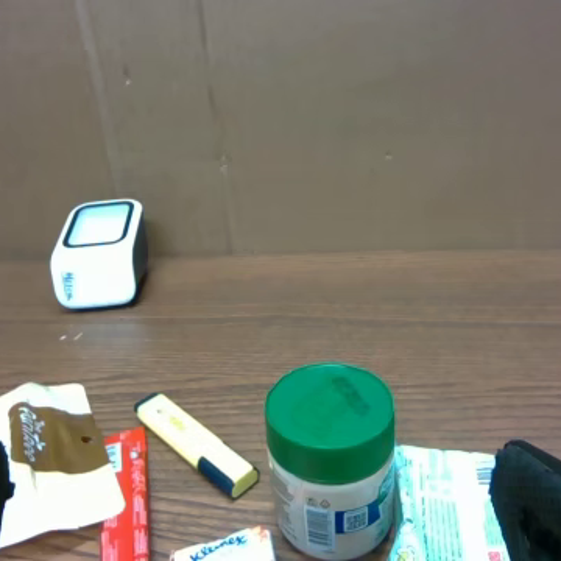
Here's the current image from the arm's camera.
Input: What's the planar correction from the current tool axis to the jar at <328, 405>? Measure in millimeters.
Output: 37 millimeters to the right, 91 millimeters down
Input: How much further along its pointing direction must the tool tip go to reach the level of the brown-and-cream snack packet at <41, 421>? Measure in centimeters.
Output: ~20.5 centimeters
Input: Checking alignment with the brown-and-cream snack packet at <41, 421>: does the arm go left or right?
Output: Left
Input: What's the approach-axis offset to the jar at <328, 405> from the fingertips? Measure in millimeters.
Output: ~131 millimeters
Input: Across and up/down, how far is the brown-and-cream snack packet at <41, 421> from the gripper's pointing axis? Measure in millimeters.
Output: 149 millimeters to the left, 165 millimeters down
